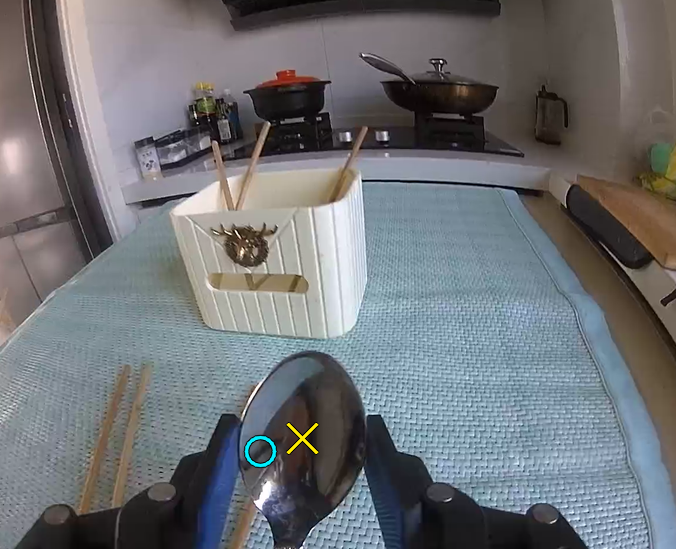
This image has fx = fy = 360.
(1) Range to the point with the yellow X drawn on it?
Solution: The point with the yellow X drawn on it has a depth from the camera of 99 millimeters.
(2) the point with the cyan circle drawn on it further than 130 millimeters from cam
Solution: No
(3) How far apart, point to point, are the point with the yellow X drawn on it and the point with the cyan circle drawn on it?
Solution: Taking depth into account, the point with the yellow X drawn on it and the point with the cyan circle drawn on it are 13 millimeters apart.
